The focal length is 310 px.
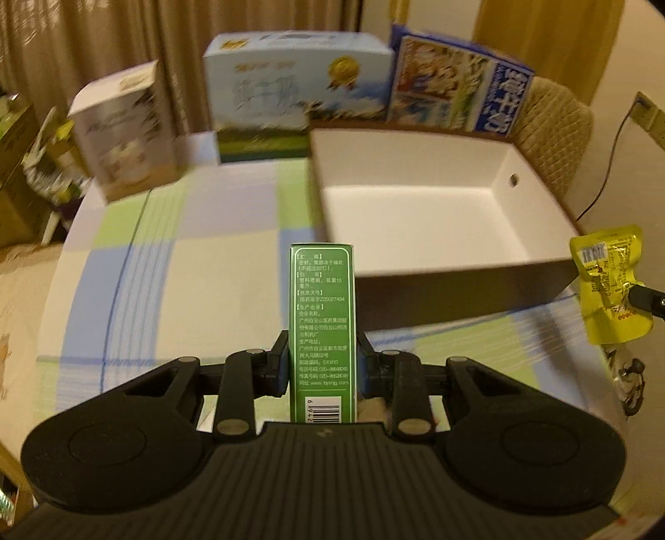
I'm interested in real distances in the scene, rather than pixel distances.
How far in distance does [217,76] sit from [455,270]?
388 millimetres

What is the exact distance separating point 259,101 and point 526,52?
600 mm

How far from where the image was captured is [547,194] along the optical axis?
1.164ft

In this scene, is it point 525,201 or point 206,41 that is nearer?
point 525,201

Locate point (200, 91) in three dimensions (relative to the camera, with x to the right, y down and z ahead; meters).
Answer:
(-0.557, -0.769, 1.147)

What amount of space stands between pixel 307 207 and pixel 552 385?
16.28 inches

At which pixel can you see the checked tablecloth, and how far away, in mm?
(187, 258), 367 mm

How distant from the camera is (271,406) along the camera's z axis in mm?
273

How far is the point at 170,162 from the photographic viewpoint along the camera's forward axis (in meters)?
0.416

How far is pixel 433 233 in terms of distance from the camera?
422mm

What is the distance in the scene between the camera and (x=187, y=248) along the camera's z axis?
14.80 inches

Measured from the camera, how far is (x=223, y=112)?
40.5cm

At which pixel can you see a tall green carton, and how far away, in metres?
[322,308], 0.128 metres

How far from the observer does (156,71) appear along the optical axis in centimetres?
34.2

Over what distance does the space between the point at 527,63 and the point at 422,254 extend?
0.564m

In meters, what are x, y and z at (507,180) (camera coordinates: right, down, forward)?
(0.305, -0.141, 0.442)

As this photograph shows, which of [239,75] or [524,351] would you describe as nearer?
[524,351]

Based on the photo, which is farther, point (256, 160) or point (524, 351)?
point (256, 160)

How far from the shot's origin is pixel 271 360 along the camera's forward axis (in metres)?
0.108
